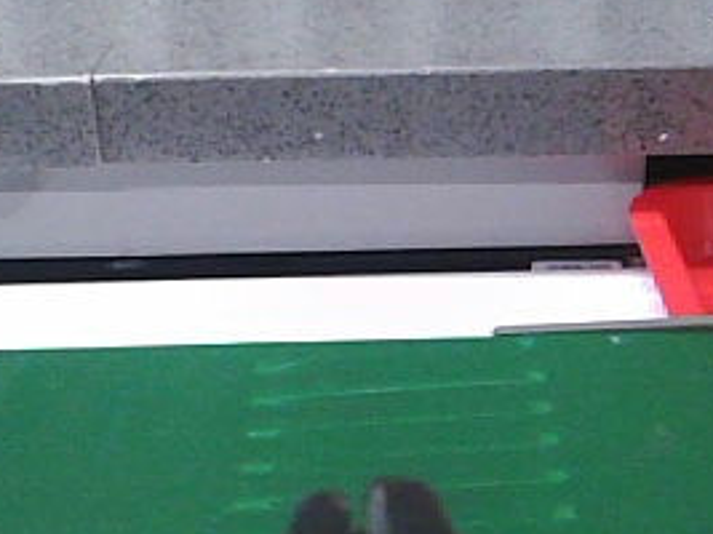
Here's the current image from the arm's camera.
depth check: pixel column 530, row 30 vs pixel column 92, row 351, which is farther pixel column 530, row 30
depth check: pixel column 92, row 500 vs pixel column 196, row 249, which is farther pixel column 196, row 249
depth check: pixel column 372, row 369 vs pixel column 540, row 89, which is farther pixel column 540, row 89
